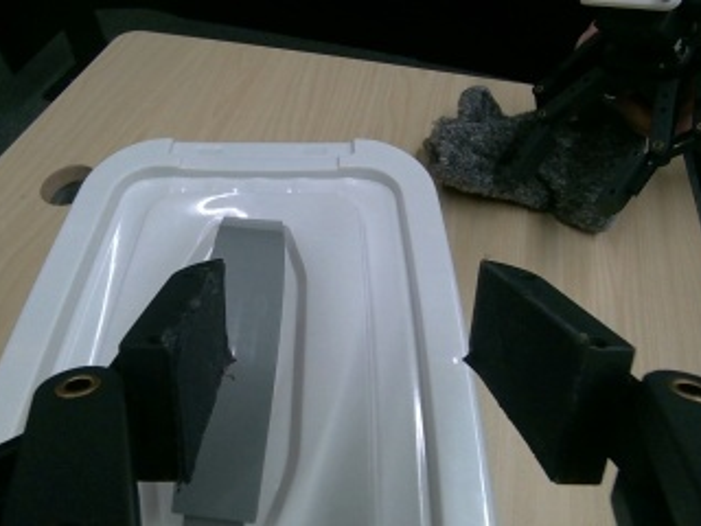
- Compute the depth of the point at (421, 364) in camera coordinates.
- The distance from the camera to the point at (421, 364) comes out to 0.175 m.
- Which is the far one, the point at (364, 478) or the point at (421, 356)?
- Of the point at (364, 478) and the point at (421, 356), the more distant from the viewpoint is the point at (421, 356).
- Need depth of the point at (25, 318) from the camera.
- In camera coordinates, the point at (25, 318) has a depth of 0.172 m.
